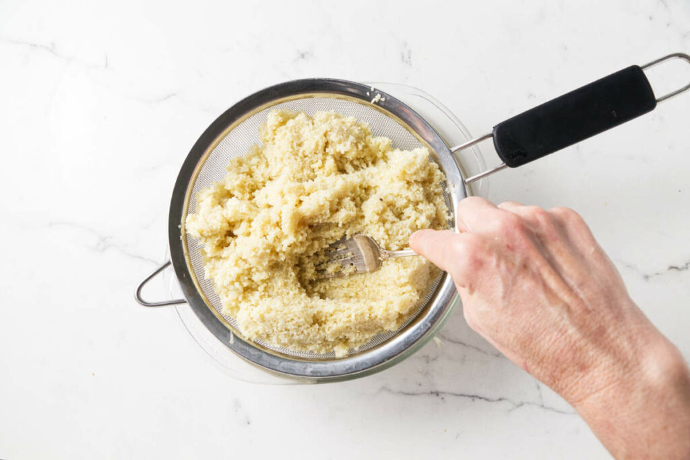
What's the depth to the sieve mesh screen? roughly 48.3cm
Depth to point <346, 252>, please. roughly 45.5cm
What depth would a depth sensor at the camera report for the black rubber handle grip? roughly 41.6cm
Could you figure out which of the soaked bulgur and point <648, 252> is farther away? point <648, 252>
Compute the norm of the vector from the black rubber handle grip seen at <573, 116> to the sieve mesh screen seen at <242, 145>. roughly 22.6cm
